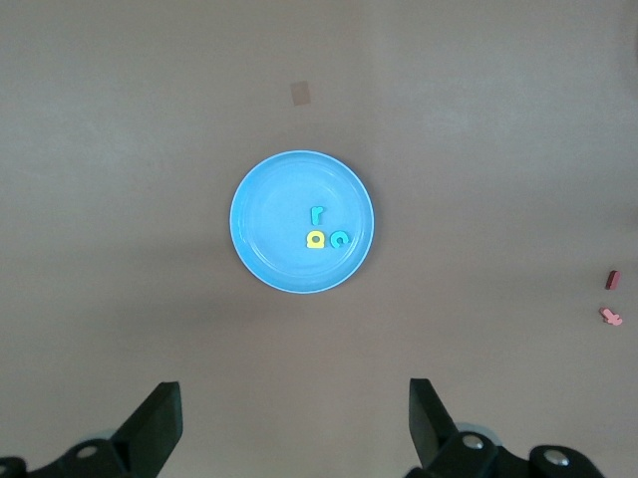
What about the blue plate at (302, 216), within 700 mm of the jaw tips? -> yes
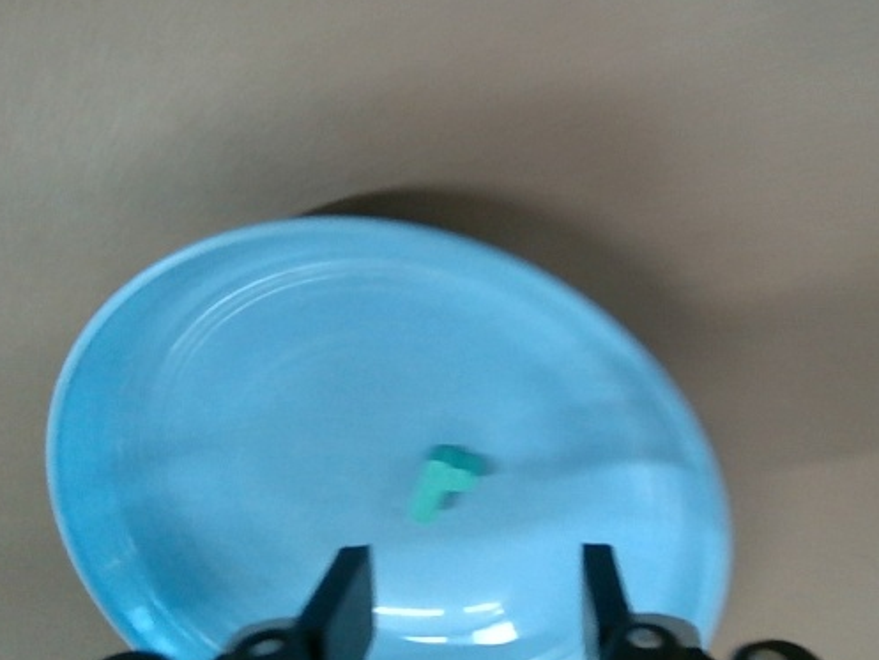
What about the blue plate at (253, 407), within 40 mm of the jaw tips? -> no
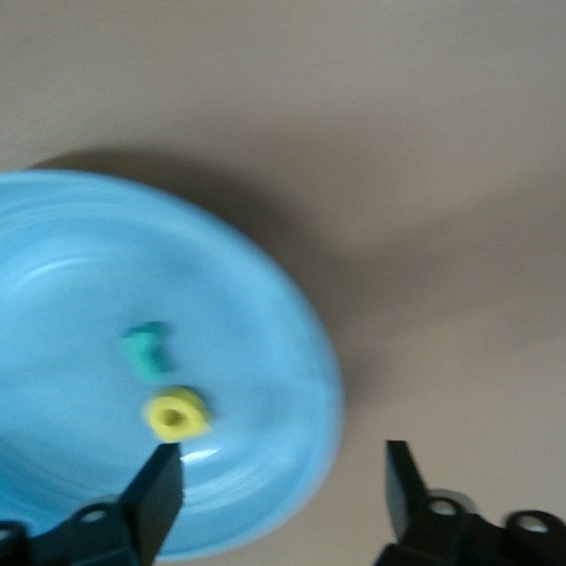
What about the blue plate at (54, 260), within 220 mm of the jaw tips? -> yes
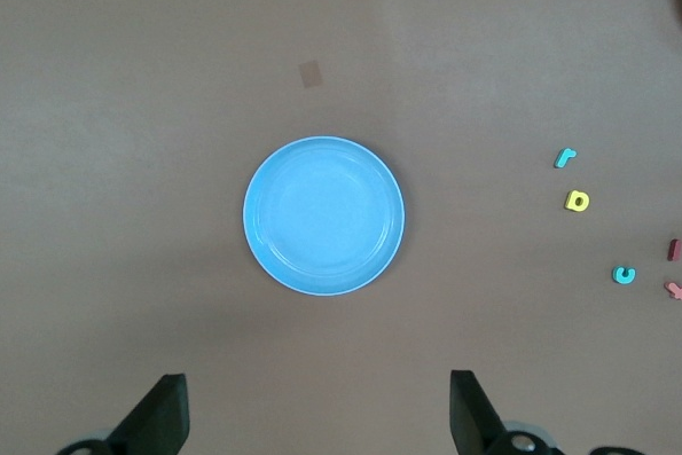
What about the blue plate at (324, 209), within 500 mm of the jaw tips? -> yes
